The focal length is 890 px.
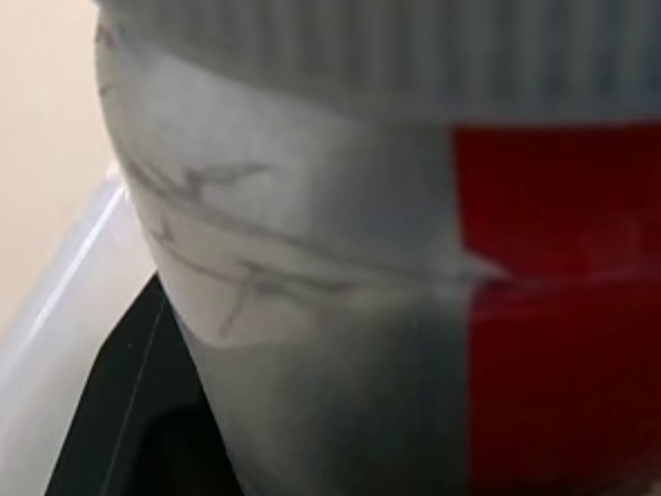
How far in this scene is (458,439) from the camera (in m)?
0.066

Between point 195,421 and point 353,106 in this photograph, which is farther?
point 195,421

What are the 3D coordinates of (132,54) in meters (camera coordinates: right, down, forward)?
(-0.013, -0.013, 0.061)

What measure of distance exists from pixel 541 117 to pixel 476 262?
0.011 meters

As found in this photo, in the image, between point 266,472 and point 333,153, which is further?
point 266,472

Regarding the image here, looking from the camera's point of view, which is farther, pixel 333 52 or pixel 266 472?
pixel 266 472

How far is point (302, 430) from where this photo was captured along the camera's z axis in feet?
0.238

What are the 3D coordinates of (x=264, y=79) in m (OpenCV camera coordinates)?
(-0.004, -0.010, 0.053)

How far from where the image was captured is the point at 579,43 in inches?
1.82

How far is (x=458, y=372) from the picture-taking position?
2.42 inches

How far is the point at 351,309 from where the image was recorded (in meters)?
0.061

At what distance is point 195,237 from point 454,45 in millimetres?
26

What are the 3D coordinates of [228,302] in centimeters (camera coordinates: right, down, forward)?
(-0.7, 0.4, 6.7)

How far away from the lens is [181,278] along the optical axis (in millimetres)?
71

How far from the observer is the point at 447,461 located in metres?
0.068

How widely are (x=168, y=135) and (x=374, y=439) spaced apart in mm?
28

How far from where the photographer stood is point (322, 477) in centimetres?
7.5

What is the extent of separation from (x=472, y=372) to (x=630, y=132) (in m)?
0.020

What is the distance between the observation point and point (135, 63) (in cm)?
6.1
